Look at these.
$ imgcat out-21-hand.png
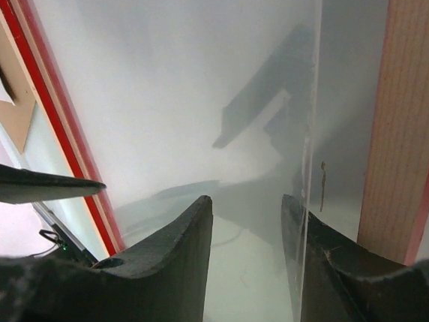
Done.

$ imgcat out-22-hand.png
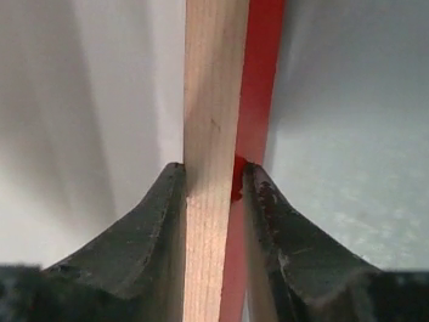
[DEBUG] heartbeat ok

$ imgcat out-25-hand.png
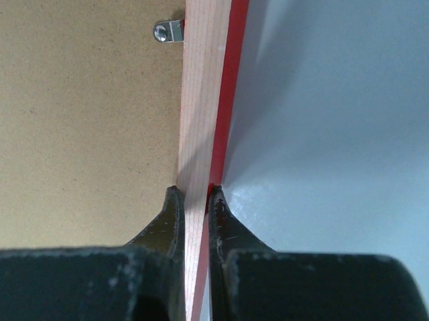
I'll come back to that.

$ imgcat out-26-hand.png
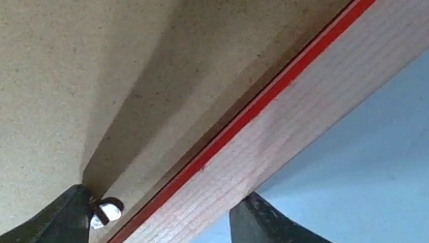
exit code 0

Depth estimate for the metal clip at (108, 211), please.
Close to 5.8 in.

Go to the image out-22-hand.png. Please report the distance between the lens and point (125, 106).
Somewhere near 6.8 in.

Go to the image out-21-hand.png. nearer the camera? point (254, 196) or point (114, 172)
That would be point (254, 196).

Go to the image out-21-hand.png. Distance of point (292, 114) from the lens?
Point (292, 114) sits about 4.9 in away.

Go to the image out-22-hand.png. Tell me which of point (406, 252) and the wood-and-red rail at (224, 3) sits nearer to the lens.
The wood-and-red rail at (224, 3), it seems.

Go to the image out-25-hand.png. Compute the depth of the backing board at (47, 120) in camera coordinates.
The depth is 6.8 in.

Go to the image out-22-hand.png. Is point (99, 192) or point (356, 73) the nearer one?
It looks like point (356, 73) is nearer.

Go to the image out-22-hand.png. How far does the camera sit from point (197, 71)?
Depth: 5.0 in.

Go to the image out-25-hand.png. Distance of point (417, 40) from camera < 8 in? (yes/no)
yes

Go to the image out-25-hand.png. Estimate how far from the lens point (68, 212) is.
I'd say 8.5 in.

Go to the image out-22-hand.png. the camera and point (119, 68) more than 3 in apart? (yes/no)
yes

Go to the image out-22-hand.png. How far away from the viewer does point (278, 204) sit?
4.3 in from the camera.

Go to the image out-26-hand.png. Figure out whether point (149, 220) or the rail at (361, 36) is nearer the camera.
It's the rail at (361, 36).

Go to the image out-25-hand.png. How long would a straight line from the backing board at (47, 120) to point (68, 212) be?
It comes to 3.1 in.

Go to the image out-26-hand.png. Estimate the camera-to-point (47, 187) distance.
Around 5.8 in.

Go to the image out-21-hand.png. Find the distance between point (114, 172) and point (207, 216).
Straight line: 8.1 in.

